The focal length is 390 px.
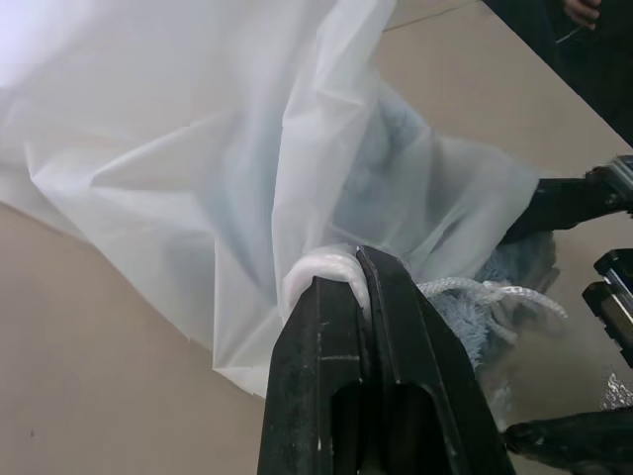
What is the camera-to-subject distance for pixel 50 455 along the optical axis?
4.50 inches

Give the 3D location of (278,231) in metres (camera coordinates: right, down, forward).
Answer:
(-0.010, -0.002, 0.107)

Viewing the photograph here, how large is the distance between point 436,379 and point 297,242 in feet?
0.186

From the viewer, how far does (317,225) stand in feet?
0.345

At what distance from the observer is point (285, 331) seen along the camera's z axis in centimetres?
6.9

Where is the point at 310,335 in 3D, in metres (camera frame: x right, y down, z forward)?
(-0.001, 0.016, 0.064)

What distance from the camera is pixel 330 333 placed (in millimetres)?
64

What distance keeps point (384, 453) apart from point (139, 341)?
10.1 centimetres

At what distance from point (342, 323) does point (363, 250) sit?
0.021m

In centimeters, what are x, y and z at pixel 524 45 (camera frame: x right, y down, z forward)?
(25.8, -24.1, 48.0)

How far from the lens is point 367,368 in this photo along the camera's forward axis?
0.201 feet

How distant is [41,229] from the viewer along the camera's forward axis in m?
0.139

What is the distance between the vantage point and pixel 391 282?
7.3cm

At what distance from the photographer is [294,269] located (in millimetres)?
80

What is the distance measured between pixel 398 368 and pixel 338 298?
0.057 ft

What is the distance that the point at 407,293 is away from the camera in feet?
0.232
